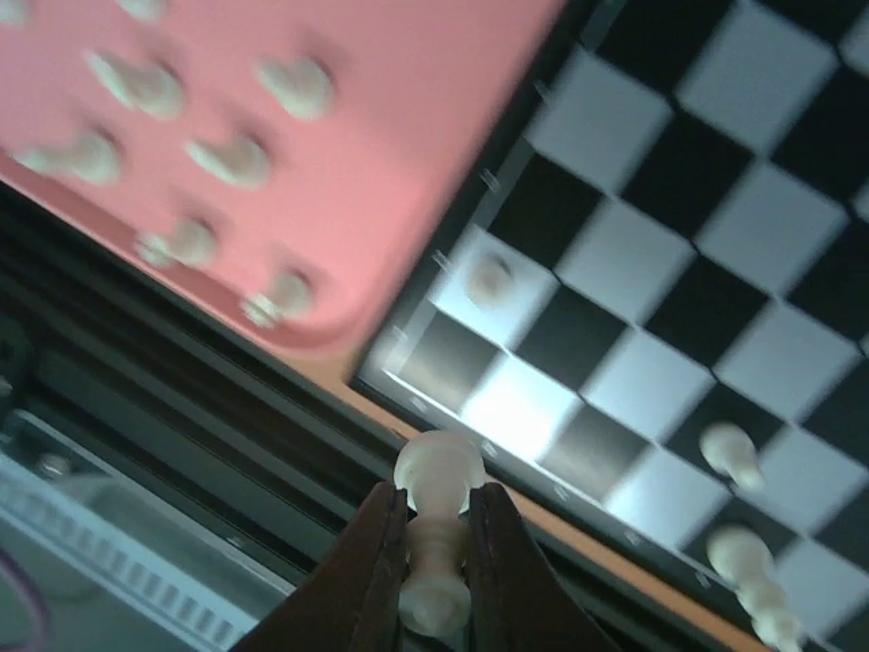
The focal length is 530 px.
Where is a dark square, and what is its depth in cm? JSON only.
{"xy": [575, 332], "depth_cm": 18.5}
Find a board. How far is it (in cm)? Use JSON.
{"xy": [671, 223], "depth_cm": 17.1}
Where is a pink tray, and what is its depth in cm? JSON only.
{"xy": [427, 71], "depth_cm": 18.3}
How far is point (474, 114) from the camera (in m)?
0.18
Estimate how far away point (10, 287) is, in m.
0.24
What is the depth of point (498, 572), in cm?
6.2
